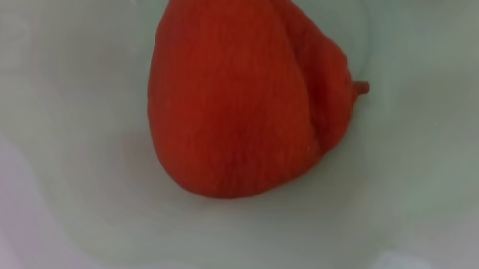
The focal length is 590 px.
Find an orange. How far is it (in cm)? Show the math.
Position in the image: (239, 131)
Opposite edges: (161, 20), (311, 166)
Span in pixels = √((311 - 161)² + (166 - 20)²) = 209 px
Physical span ≈ 7.6 cm
Depth = focal length × physical span / span in pixels = 590 × 7.6 / 209 = 21.5 cm
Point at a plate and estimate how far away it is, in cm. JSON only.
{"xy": [438, 29], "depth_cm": 23.6}
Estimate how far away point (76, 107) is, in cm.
25.1
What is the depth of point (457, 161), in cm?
19.7
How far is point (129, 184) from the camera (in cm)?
23.3
